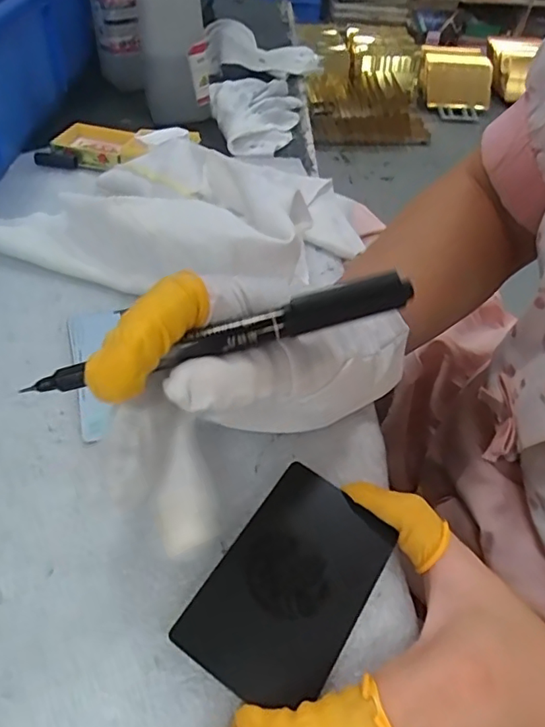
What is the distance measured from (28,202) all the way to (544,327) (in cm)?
34.7

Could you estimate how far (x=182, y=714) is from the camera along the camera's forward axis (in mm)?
178

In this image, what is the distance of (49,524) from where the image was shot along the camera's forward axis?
21.9 cm

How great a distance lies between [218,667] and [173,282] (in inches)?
5.22

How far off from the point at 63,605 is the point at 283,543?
0.085 m

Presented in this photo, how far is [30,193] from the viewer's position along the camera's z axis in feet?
1.256

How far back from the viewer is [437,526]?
0.701 feet

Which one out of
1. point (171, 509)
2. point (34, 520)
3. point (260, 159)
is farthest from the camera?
point (260, 159)

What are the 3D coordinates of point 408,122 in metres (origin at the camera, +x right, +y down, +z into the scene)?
(0.539, -0.959, 2.096)

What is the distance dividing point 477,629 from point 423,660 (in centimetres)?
2.7

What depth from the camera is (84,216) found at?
32.4cm

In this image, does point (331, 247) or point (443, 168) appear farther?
point (443, 168)

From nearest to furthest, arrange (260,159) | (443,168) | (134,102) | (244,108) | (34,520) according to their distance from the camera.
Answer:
1. (34,520)
2. (260,159)
3. (244,108)
4. (134,102)
5. (443,168)

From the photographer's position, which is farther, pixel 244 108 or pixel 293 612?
pixel 244 108

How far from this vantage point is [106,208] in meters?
0.314

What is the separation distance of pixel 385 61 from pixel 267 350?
8.092 feet

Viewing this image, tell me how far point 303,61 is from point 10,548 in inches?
21.95

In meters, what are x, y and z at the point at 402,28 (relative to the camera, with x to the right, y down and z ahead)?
(0.579, -1.489, 2.345)

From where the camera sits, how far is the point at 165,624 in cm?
19.5

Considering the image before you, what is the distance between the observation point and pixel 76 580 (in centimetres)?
20.2

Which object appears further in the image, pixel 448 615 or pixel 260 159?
pixel 260 159

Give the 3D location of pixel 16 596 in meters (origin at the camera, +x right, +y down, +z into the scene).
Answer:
(-0.096, 0.087, 0.198)

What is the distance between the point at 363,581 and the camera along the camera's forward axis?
20.7 centimetres
